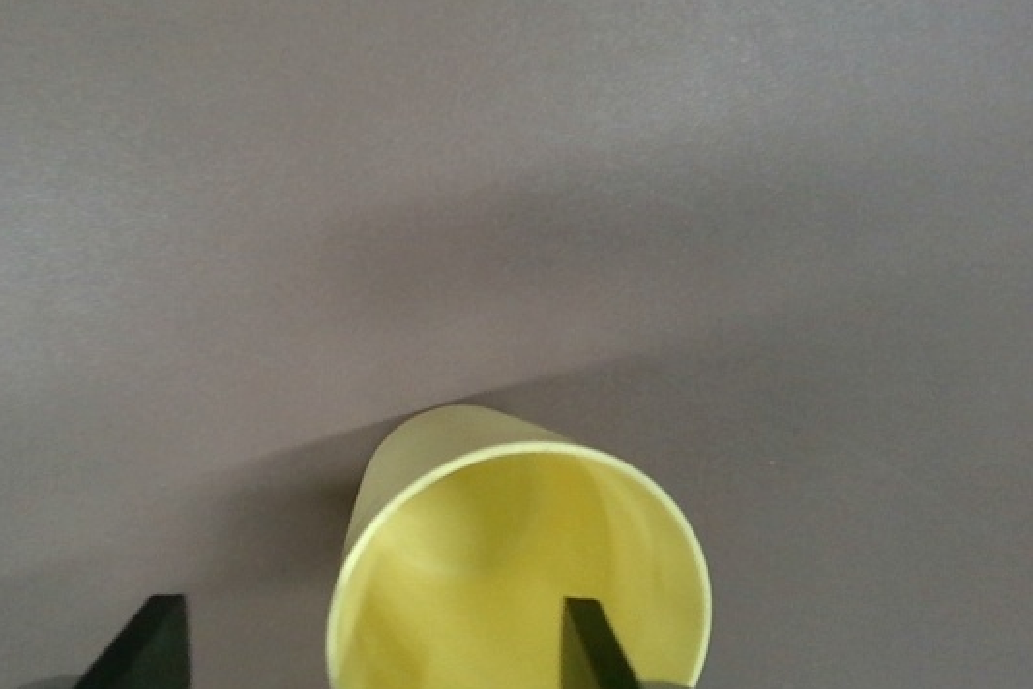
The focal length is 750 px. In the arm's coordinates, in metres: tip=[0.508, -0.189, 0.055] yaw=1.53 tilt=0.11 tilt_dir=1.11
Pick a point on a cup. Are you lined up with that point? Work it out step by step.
Cup: at (488, 519)
Spot straight below the gripper: (373, 651)
Offset right in the image ≈ 0.037 m
Offset up in the image ≈ 0.010 m
Image right, in the arm's axes = (cos(yaw), sin(yaw)) = (cos(1.53), sin(1.53)) = (0.041, 0.999)
Image up, in the arm's axes = (-sin(yaw), cos(yaw)) = (-0.999, 0.041)
Move = offset right × image right + offset up × image up = 0.037 × (0.041, 0.999) + 0.010 × (-0.999, 0.041) = (-0.008, 0.037) m
Target = tip + move = (0.508, -0.189) + (-0.008, 0.037) = (0.500, -0.152) m
Distance to move = √((-0.008)² + 0.037²) = 0.038 m
Lined up (within 0.02 m)? 0.038 ≥ 0.02, so no
